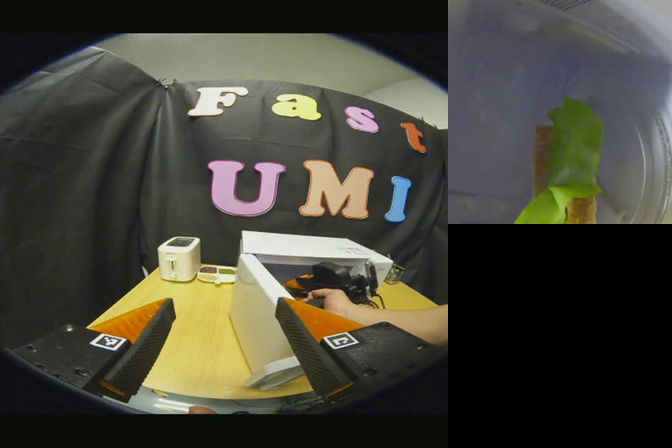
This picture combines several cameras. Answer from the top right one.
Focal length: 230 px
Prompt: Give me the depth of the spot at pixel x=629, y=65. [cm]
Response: 22.1 cm.

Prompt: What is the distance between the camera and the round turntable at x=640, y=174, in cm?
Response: 18.6 cm.

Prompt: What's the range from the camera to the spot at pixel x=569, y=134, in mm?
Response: 124 mm.

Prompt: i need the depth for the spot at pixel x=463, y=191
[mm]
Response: 315 mm.

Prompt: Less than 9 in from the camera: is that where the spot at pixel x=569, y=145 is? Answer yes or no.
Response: Yes.

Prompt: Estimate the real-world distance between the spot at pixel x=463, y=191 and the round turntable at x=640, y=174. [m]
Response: 0.272 m.

